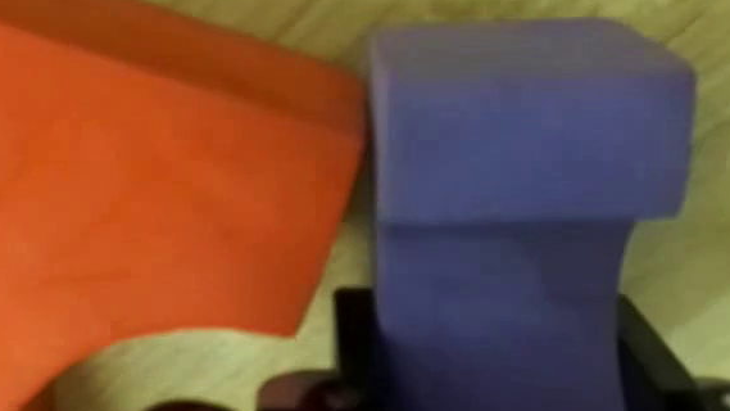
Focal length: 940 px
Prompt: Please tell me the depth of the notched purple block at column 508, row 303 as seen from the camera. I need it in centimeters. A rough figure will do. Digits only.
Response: 14

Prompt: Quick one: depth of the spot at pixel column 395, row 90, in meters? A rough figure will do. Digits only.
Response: 0.12

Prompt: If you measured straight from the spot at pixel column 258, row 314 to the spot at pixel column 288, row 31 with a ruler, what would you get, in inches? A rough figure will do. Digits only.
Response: 2

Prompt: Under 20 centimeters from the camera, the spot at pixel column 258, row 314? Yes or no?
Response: Yes

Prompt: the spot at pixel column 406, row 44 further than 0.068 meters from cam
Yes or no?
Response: Yes

